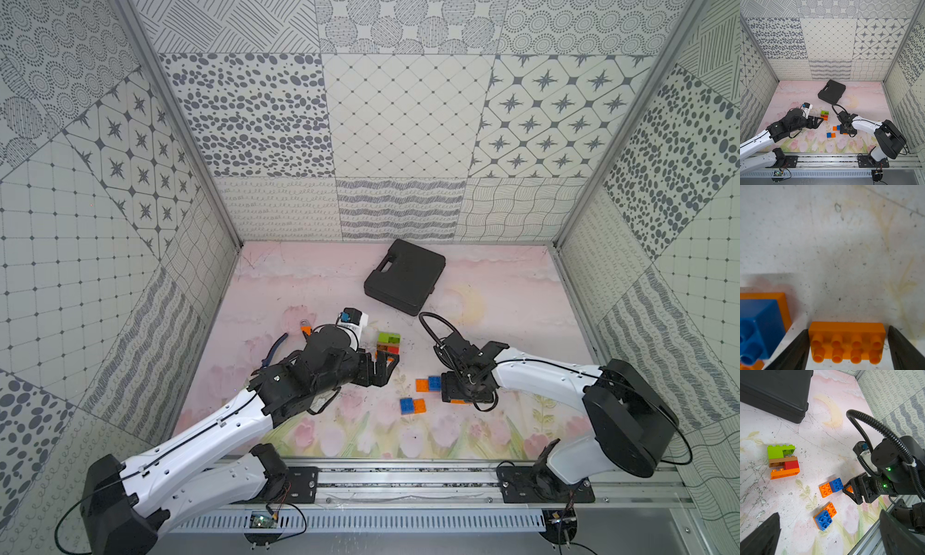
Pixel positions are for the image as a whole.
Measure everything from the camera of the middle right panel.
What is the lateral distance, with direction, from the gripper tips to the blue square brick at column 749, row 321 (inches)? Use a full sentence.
In the left-right direction, the blue square brick at column 749, row 321 is displaced from the claw by 2.2 inches left.
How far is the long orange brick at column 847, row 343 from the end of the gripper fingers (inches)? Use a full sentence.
The long orange brick at column 847, row 343 sits 0.3 inches from the gripper's fingertips.
